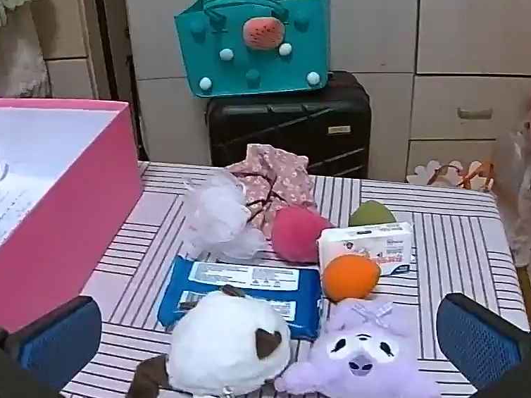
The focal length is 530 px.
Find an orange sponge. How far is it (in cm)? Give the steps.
Position in the image: (351, 277)
Opposite edges: (321, 281), (379, 273)
Span in the image = √((379 − 321)² + (281 − 273)²) = 59 px
True span ≈ 4.7 cm
Distance from the camera = focal length × true span ÷ span in the image = 530 × 4.7 ÷ 59 = 42.2 cm
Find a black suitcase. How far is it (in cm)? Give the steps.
Position in the image: (289, 124)
Opposite edges: (205, 119), (370, 125)
Span in the image = √((370 − 205)² + (125 − 119)²) = 165 px
True span ≈ 35.3 cm
Distance from the camera = focal length × true span ÷ span in the image = 530 × 35.3 ÷ 165 = 113.4 cm
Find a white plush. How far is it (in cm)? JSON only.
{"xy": [229, 349], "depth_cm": 31.6}
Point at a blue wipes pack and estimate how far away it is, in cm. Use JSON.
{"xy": [308, 302], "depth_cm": 41.3}
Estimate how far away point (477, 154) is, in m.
1.377
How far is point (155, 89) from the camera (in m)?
1.308
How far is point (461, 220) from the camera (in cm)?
52.3
